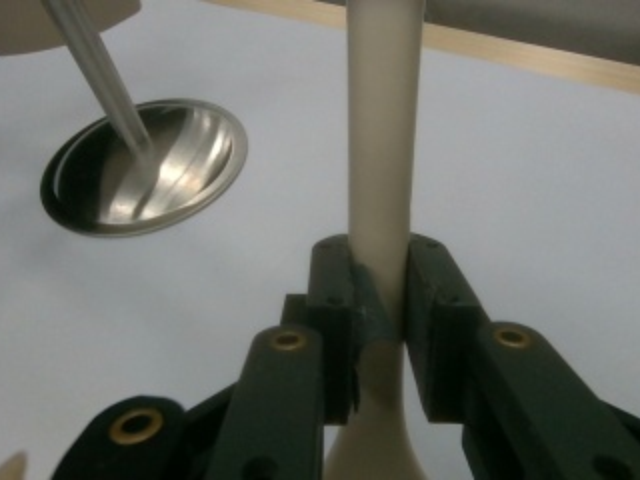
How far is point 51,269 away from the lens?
26.8 centimetres

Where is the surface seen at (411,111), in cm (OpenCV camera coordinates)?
(1.6, -2.2, 7.4)

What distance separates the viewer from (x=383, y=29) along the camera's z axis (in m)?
0.07

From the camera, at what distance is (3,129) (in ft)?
1.19

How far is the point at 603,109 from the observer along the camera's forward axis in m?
0.33

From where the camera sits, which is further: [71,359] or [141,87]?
[141,87]

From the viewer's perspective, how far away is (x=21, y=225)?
0.29m

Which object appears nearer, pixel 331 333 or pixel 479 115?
pixel 331 333

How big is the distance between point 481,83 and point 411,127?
332 mm

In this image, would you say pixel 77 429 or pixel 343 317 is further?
pixel 77 429

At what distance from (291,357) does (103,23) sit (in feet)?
1.00

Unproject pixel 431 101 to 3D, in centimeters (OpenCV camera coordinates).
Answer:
(9.1, -11.3, 35.0)

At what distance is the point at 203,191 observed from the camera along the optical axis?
298 mm

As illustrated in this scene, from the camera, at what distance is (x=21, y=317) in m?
0.25

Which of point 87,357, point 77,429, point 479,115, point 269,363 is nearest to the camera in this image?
point 269,363

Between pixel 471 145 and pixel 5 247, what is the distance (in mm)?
321

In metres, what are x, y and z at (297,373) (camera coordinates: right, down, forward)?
(-0.003, 0.019, 0.062)

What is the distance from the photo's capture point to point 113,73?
267 mm

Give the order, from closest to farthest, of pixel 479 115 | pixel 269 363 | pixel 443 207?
pixel 269 363
pixel 443 207
pixel 479 115

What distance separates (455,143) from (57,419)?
293 millimetres

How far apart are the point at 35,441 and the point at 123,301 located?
77 mm

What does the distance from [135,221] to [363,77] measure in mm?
248

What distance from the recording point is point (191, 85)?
386 mm
